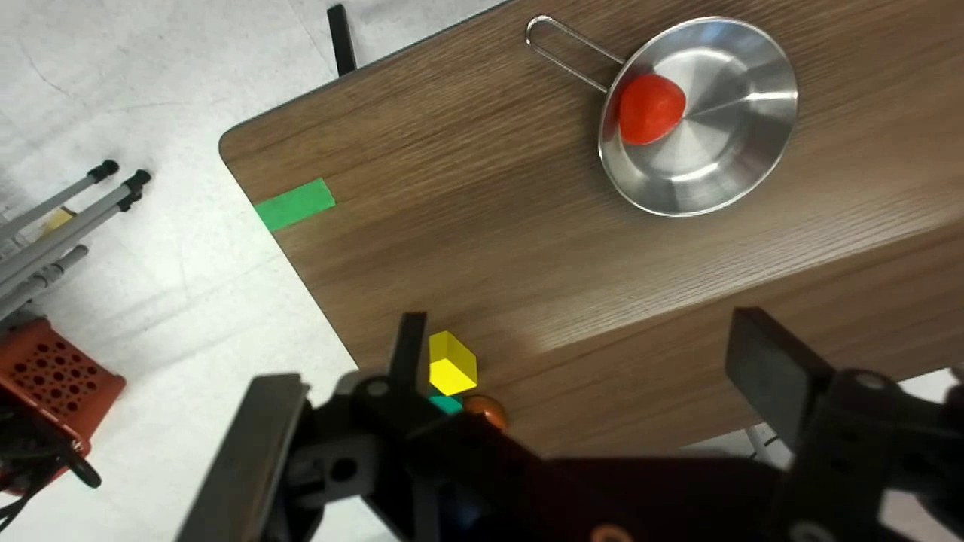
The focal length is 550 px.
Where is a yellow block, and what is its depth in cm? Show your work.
Position in the image: (453, 365)
Edges: (453, 336), (453, 394)
Apparent size = 394 - 336 = 58 px
Actual size: about 5.0 cm
Depth = focal length * actual size / apparent size = 550 * 5.0 / 58 = 47.4 cm
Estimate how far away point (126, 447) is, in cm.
142.9
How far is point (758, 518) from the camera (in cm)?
8.2
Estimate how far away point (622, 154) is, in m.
0.403
